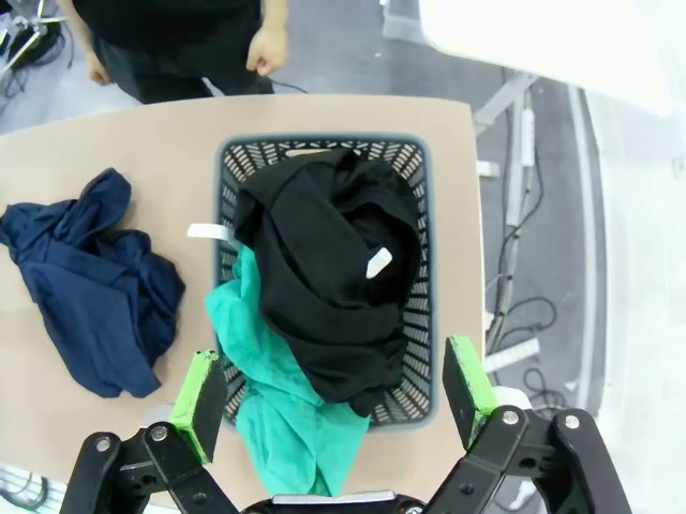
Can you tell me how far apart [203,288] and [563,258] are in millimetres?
1465

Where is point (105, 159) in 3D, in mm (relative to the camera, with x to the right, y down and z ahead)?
(-350, -158, 486)

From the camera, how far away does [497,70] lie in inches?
58.87

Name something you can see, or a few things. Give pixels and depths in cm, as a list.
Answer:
- teal-green bottoms (281, 402): 34.3 cm
- black garment (322, 268): 29.9 cm
- white strip (207, 230): 36.6 cm

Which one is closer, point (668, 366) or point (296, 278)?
point (296, 278)

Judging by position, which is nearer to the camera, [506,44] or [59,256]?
[59,256]

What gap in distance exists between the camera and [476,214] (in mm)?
514

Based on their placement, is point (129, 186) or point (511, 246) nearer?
point (129, 186)

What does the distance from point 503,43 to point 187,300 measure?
2.102 ft

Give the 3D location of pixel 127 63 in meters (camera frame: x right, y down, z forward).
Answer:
(-0.405, -0.379, 0.581)

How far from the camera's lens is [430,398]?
0.376 m

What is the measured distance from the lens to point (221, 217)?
0.373 metres

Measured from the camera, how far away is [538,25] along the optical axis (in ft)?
1.822

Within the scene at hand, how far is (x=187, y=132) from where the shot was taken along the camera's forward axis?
49.6 centimetres

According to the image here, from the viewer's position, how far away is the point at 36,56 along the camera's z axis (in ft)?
4.238

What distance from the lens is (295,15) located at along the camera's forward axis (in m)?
1.445

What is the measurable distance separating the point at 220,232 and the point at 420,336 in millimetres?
234

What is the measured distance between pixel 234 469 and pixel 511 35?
81.6 cm
